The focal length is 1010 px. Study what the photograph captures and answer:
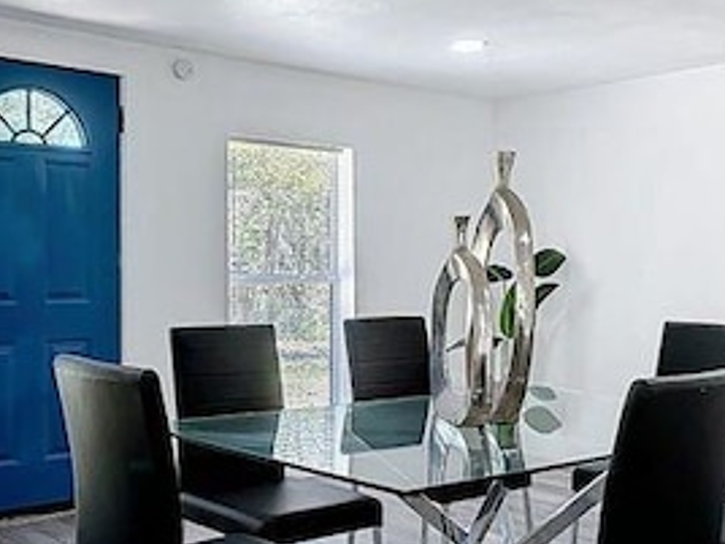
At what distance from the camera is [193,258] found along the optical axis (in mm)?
5067

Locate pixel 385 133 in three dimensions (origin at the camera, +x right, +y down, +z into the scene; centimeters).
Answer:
(13, -83, 601)

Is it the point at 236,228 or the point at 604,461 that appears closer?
the point at 604,461

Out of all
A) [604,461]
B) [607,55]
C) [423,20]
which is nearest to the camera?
[604,461]

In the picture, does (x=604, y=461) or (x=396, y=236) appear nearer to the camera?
(x=604, y=461)

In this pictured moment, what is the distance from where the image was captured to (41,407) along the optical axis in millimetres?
4525

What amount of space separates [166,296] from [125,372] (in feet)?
10.1

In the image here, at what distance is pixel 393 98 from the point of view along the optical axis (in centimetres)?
605

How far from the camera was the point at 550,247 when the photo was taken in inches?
247

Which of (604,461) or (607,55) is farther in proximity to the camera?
(607,55)

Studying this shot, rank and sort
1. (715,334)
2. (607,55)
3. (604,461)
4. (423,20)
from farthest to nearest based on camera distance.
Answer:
(607,55), (423,20), (715,334), (604,461)

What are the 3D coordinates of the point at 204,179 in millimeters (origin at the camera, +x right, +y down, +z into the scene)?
(-815, -472, 5110)

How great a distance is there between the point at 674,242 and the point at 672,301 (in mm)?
331

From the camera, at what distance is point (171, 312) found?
4.98 m

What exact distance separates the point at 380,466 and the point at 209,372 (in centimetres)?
114

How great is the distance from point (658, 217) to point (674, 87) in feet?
2.38

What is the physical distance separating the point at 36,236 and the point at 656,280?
11.1 feet

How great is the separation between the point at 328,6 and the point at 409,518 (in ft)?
7.60

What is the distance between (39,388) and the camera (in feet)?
14.8

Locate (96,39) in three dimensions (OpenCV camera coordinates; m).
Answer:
(-1.27, -1.10, 4.69)

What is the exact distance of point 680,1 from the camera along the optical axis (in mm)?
4143

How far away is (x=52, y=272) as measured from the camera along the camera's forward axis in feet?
14.9

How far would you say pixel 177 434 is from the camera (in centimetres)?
287
